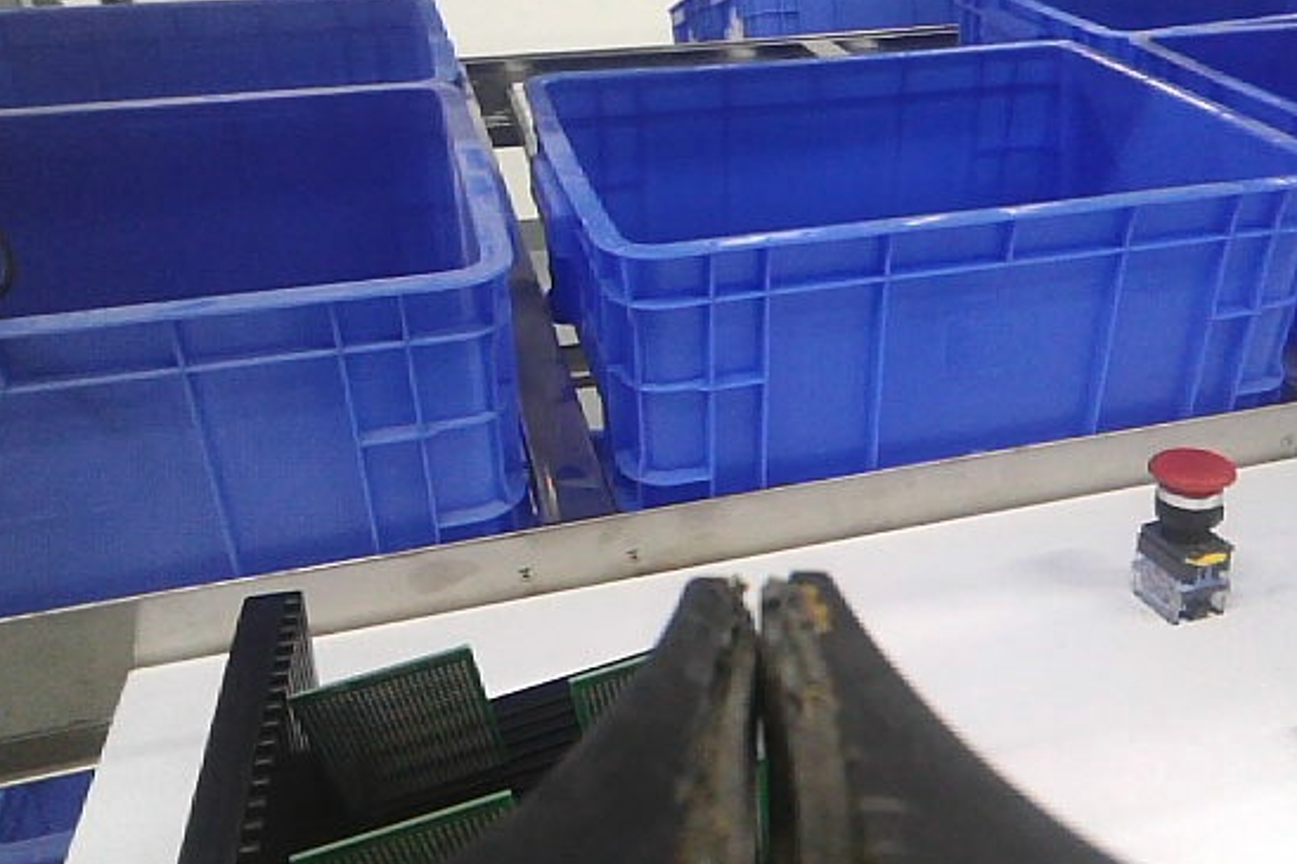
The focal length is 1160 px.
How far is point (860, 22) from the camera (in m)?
1.862
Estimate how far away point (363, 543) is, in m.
0.577
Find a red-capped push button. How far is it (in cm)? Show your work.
Position in the image: (1194, 474)
Endpoints: (1153, 473), (1236, 473)
Apparent span = 1236 - 1153 = 83 px
True span ~ 3.8 cm
Depth = focal length * true span / apparent span = 1160 * 3.8 / 83 = 53.1 cm
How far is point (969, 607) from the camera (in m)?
0.578
